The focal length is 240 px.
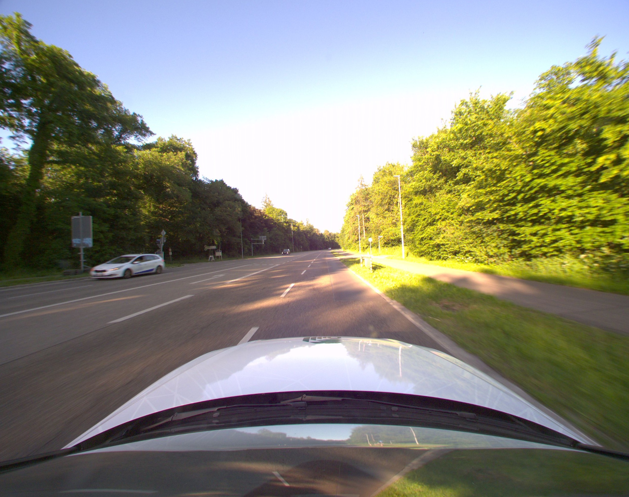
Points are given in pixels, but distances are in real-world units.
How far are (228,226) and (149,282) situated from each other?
30709 mm

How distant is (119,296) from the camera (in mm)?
8375

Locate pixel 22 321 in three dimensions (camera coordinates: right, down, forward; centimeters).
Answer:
(-687, 170, 545)

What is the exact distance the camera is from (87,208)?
1962 centimetres

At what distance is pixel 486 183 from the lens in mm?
12143

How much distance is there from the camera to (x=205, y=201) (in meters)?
41.9

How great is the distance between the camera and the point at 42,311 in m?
6.44

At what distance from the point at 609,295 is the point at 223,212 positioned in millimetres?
41840

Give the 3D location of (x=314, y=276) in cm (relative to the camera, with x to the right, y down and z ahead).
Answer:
(-22, 166, 1337)

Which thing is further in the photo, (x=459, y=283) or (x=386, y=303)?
(x=459, y=283)

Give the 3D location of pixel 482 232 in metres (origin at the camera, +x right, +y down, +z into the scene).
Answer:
(8.75, -0.76, 12.60)

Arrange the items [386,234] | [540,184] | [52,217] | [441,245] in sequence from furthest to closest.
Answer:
[386,234], [52,217], [441,245], [540,184]

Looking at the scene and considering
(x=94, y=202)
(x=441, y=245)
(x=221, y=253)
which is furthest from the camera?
(x=221, y=253)

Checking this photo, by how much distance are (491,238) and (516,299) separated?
23.7 ft

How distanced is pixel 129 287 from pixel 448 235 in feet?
60.0

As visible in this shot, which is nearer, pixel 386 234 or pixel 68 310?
pixel 68 310

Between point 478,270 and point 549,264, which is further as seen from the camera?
point 478,270

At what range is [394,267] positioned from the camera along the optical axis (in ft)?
54.2

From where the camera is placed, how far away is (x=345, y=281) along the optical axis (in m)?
11.1

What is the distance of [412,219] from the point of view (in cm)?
2154

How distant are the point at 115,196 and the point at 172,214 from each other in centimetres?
1617

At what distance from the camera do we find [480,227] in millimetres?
12347

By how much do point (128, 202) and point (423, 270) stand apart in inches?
1064
